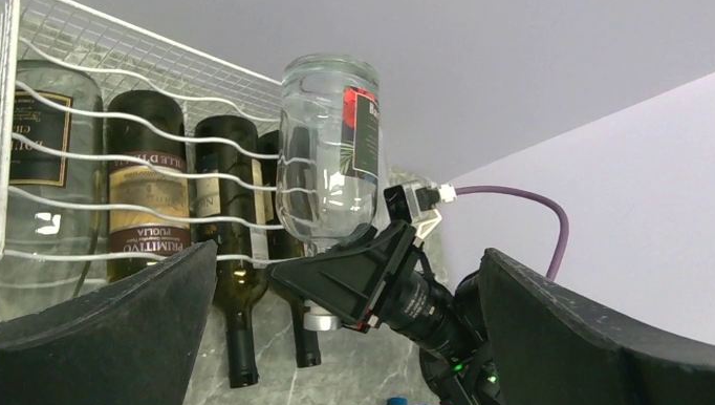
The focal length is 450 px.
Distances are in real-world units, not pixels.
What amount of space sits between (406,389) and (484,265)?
0.626 m

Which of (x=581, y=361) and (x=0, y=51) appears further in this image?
(x=0, y=51)

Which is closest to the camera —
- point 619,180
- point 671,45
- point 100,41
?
point 100,41

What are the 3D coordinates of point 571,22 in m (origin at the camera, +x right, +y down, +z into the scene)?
(0.273, -0.228, 0.566)

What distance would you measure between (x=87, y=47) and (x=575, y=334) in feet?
1.892

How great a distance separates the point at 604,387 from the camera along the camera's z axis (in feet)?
0.240

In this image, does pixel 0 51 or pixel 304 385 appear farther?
pixel 304 385

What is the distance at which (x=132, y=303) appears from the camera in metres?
0.096

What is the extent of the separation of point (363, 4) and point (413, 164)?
435 millimetres

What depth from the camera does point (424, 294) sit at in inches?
16.16

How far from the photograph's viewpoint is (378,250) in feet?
1.291

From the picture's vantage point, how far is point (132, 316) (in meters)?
0.095

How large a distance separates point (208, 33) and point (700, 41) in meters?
0.669

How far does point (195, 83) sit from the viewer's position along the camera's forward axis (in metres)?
0.596

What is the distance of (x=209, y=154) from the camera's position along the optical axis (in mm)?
470

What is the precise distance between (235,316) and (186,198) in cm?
13.2

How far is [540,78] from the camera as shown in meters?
0.672

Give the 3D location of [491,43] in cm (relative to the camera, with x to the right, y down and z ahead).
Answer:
(17.7, -20.9, 59.1)

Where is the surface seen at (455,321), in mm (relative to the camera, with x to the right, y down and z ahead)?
(91, 110, 419)

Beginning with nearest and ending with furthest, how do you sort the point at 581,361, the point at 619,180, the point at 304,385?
1. the point at 581,361
2. the point at 304,385
3. the point at 619,180

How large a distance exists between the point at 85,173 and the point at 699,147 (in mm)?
830

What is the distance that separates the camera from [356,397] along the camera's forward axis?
629mm

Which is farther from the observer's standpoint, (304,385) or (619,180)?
(619,180)
